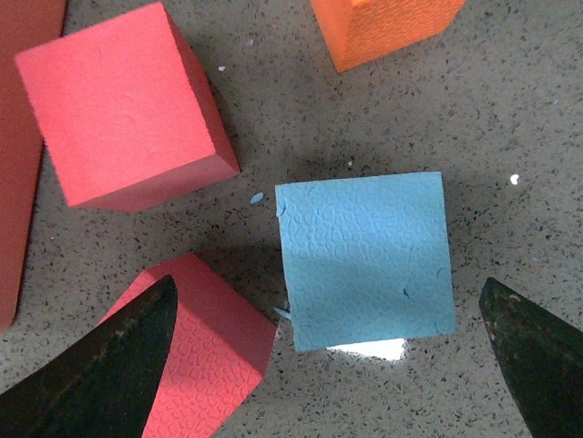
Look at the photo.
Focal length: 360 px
To line the gripper up with the resting block at 120,95, it needs to move 69 millimeters to the left.
The up/down offset of the resting block at 120,95 from the tool axis, in the tool frame, is 45 millimeters up.
Along the tool axis, the resting block at 120,95 sits beyond the tool tip by 56 millimeters.
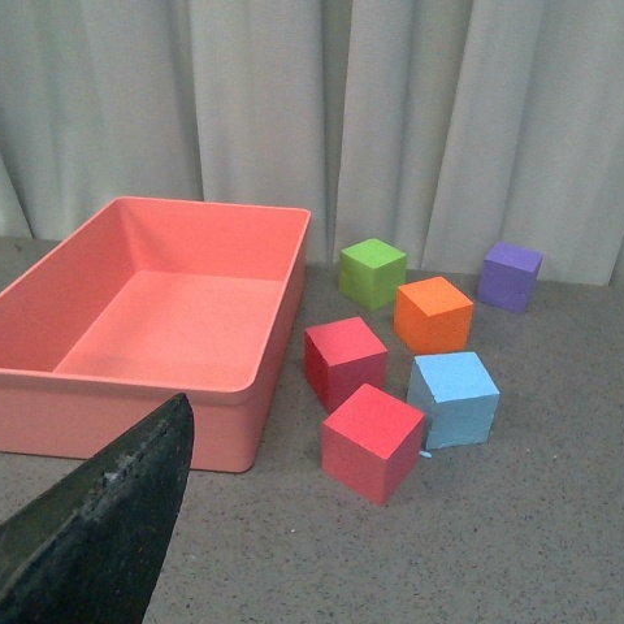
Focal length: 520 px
To line the gripper up with the resting block at 346,356, it needs to move 18 millimeters to the left.
Along the tool axis, the resting block at 346,356 sits beyond the tool tip by 313 millimeters.
